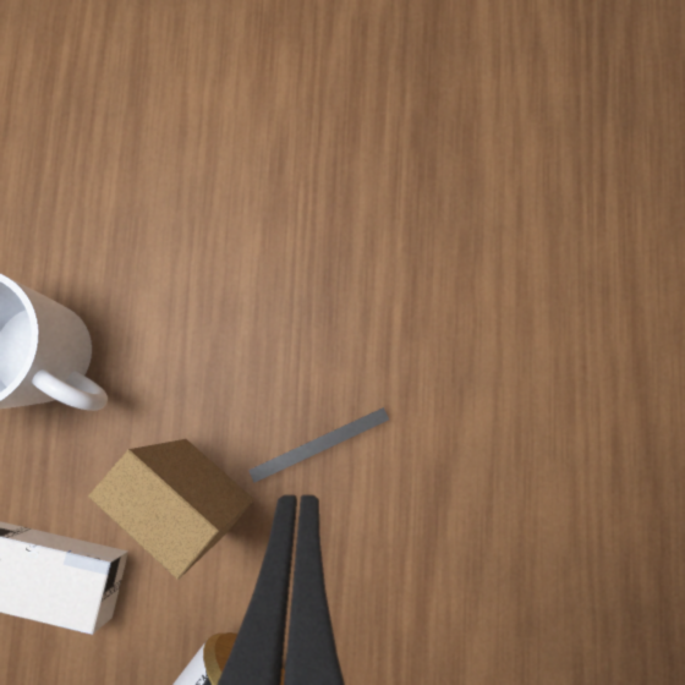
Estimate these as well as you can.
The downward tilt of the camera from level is 83 degrees.
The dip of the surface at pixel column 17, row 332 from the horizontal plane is 0 degrees.
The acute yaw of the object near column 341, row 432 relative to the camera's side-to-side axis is 25 degrees.
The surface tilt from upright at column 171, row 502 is 89 degrees.
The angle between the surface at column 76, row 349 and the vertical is 5 degrees.
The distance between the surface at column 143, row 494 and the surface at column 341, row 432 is 126 millimeters.
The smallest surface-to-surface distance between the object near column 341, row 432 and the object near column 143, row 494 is 8 millimeters.
